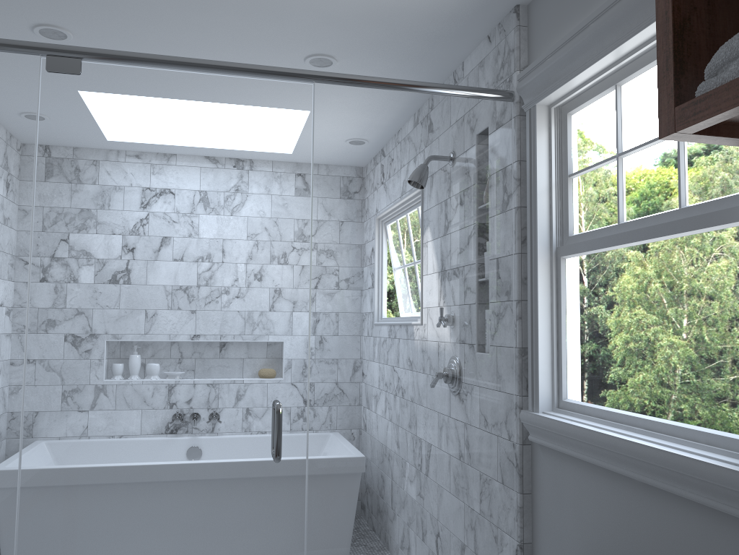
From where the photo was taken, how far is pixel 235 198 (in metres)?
6.89

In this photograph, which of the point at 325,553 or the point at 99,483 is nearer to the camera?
the point at 99,483

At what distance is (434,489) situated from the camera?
16.0 feet

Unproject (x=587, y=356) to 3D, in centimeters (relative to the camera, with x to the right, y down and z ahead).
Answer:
(441, 160, 1293)

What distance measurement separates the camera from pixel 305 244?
6.88m

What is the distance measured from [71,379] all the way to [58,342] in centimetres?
38

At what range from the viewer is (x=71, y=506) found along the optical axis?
4566 mm

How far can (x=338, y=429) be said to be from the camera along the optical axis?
6.09 metres

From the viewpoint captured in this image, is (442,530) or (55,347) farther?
(55,347)

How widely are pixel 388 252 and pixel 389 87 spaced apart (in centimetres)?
1255

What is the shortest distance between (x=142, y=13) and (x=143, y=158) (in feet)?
15.6

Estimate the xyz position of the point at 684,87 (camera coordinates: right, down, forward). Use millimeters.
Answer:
(496, -298, 1007)

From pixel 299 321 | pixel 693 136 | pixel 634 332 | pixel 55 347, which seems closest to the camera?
pixel 693 136

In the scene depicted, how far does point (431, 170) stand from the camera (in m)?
6.46

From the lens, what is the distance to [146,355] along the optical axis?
5.95 metres

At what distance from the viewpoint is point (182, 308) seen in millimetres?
6153

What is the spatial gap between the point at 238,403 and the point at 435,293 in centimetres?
206

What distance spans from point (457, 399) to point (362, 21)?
3376 mm

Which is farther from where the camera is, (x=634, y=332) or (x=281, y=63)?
(x=634, y=332)

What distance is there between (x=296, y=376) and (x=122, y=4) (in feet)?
14.2

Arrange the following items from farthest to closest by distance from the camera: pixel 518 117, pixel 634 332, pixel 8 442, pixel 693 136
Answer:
pixel 634 332 → pixel 8 442 → pixel 518 117 → pixel 693 136

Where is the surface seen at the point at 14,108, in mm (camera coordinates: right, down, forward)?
(-3426, -1625, 6170)

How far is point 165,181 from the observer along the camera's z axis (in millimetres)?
6773
